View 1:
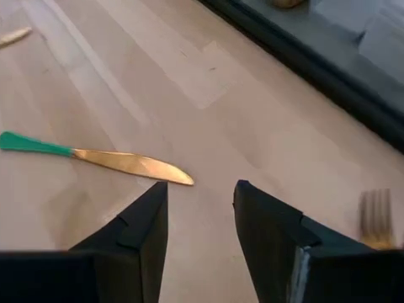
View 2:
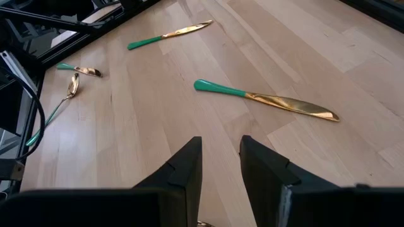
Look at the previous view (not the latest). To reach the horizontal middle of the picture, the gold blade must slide right.
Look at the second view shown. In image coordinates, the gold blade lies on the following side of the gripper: right.
